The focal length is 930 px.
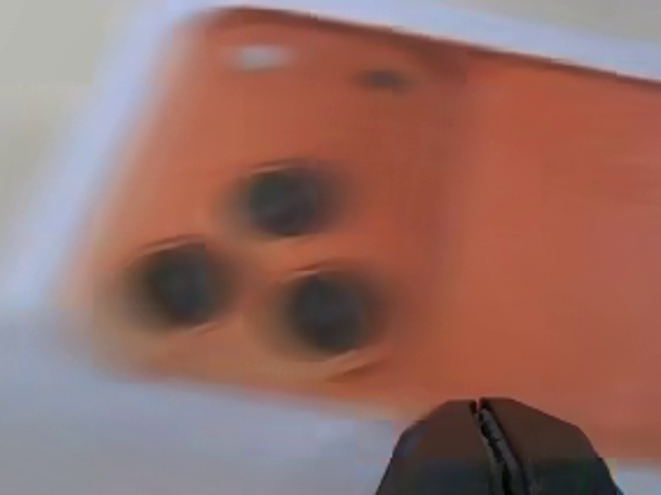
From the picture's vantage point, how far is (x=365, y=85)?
0.133 meters

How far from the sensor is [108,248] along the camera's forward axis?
4.45 inches

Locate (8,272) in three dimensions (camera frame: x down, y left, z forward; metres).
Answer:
(0.003, 0.040, 0.117)

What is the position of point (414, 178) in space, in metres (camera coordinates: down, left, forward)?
(-0.009, -0.011, 0.122)

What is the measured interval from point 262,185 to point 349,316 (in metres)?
0.022

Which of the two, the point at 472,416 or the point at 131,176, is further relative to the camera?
the point at 131,176

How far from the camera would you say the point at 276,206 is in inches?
4.64

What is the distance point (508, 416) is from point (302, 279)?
0.036 metres

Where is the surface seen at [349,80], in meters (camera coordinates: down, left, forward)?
(-0.023, -0.003, 0.134)

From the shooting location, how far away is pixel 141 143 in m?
0.124

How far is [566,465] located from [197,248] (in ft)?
0.188

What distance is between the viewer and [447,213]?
0.388ft

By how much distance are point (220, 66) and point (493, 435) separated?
75mm

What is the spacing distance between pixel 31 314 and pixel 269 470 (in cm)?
3.5

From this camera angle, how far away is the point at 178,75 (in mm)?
133

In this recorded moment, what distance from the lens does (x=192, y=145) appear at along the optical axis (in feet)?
0.407

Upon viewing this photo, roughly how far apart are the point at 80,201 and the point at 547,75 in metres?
0.069

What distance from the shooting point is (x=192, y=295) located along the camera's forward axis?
0.361 feet

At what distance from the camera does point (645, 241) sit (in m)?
0.115
